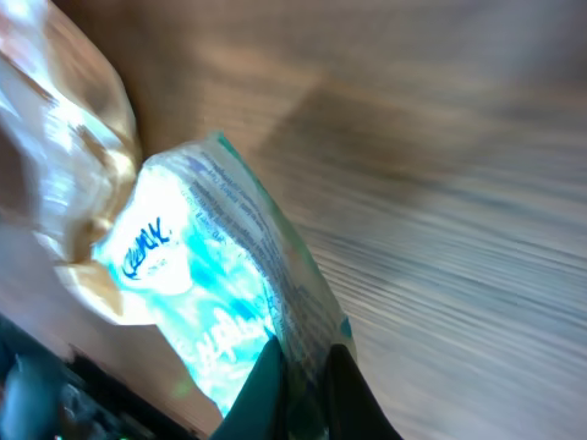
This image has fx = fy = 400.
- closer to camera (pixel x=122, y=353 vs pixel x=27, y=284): Pixel x=122, y=353.
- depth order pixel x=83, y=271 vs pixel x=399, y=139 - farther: Pixel x=83, y=271.
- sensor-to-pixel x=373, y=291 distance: 17.1 cm.
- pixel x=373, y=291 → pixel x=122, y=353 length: 32.7 cm.
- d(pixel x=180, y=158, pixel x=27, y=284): 49.4 cm.
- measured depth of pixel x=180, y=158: 9.2 cm.
